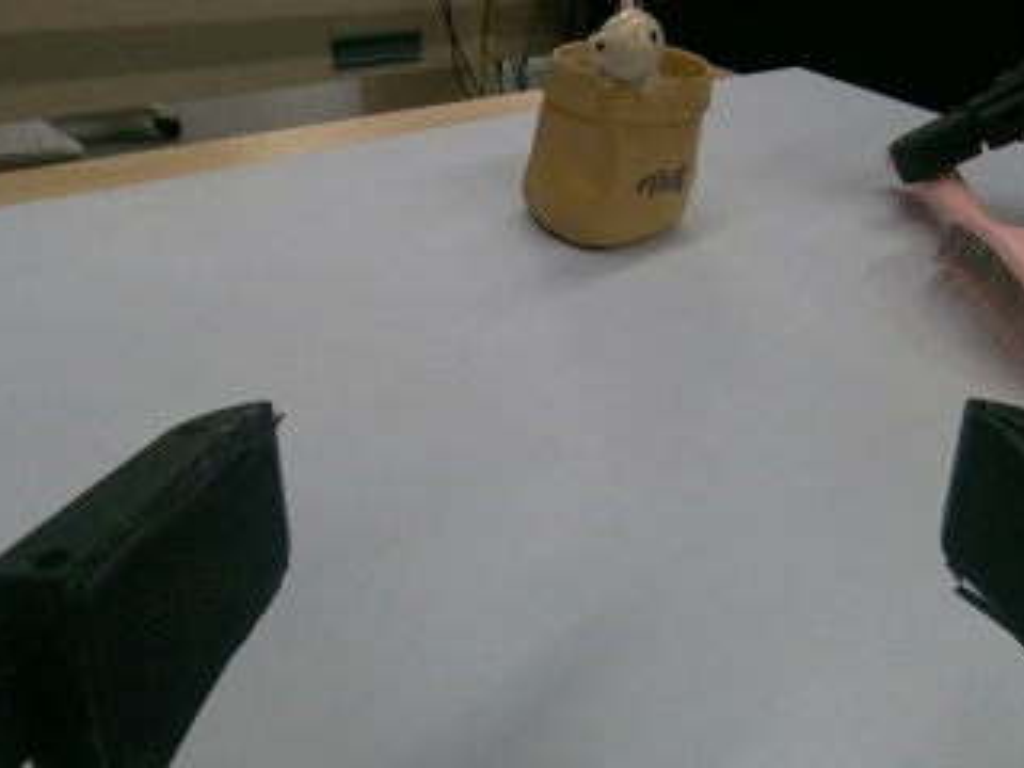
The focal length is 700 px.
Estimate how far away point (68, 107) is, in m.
1.184
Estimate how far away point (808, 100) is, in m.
0.580
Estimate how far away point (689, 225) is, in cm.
36.7
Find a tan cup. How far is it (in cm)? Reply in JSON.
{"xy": [609, 177], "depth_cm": 30.9}
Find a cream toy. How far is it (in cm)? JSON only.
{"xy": [628, 40], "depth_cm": 27.0}
